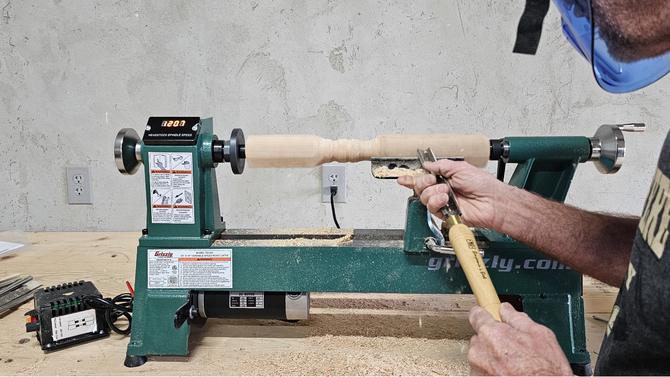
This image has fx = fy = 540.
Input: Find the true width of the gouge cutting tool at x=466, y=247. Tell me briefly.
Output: Just about 29 mm.
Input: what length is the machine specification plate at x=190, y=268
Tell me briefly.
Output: close to 141 mm
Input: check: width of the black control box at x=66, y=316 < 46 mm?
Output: No
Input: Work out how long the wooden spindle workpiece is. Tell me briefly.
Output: 398 mm end to end.
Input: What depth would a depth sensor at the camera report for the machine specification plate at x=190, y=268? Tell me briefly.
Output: 921 mm or so.
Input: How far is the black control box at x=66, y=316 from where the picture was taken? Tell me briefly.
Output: Estimated at 937 mm.
